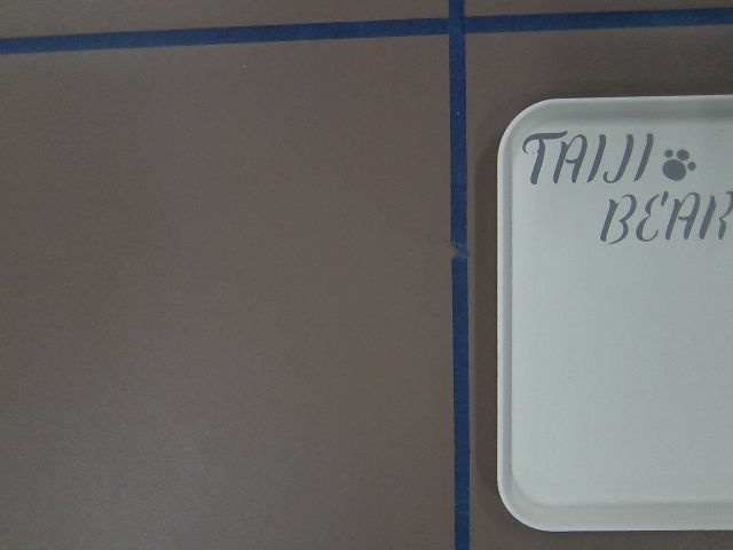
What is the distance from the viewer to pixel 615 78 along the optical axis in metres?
0.319

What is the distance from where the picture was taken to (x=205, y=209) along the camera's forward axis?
1.113 ft

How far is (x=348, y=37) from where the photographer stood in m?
0.325

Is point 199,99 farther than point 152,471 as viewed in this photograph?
No

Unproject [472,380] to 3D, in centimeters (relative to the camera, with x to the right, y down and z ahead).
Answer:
(6.7, 6.6, 34.1)

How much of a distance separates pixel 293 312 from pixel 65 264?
0.152 meters

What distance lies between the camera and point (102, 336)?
0.350 metres

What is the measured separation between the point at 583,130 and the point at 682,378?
166mm

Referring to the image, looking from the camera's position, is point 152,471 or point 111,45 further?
point 152,471

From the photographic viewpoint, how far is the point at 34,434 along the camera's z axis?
358 millimetres

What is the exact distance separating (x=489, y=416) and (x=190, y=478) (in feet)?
0.663

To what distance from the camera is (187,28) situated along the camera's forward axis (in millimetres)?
329

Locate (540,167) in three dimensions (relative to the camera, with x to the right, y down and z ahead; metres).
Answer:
(0.105, -0.067, 0.325)

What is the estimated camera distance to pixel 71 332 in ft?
1.150

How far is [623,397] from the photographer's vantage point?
1.100 ft

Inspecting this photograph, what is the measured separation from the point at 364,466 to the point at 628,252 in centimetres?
21.5

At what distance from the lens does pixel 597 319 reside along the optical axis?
33.1 cm

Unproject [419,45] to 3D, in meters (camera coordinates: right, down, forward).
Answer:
(0.032, -0.141, 0.323)

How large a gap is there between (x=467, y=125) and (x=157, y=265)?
215 mm

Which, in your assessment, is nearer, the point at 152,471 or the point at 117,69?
the point at 117,69

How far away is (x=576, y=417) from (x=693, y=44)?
9.33 inches
